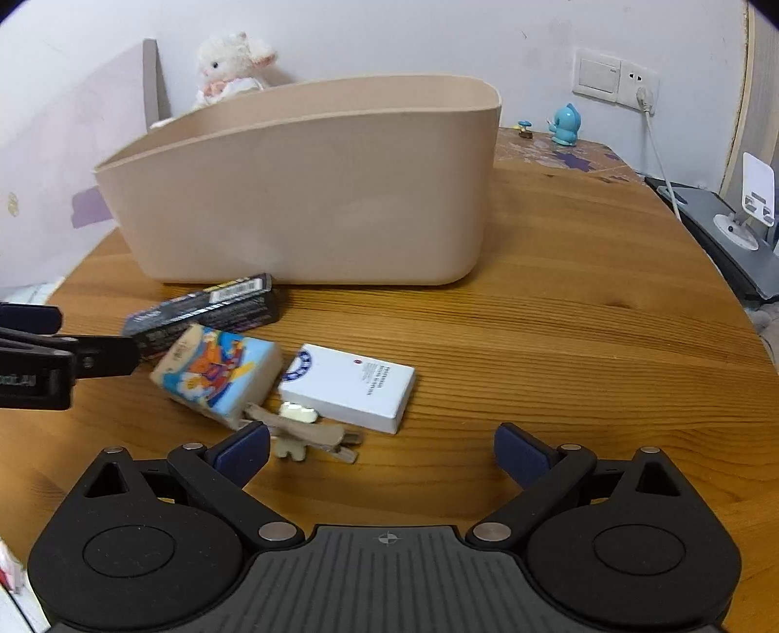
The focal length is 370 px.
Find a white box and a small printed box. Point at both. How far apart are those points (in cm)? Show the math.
White box: pixel (366, 392), depth ≈ 16.8 cm
Small printed box: pixel (214, 372), depth ≈ 17.2 cm
Gap across the image ≈ 7.9 cm
Depth gap = 17.2 − 16.8 = 0.4 cm
Total distance = √(gap across the image² + depth gap²) = √(7.9² + 0.4²) = 7.9 cm
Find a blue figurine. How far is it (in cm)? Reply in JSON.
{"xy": [566, 124], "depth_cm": 44.4}
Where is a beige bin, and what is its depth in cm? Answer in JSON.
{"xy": [361, 178], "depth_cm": 17.0}
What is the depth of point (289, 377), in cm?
17.7
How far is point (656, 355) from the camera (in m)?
0.186
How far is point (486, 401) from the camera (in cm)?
17.7
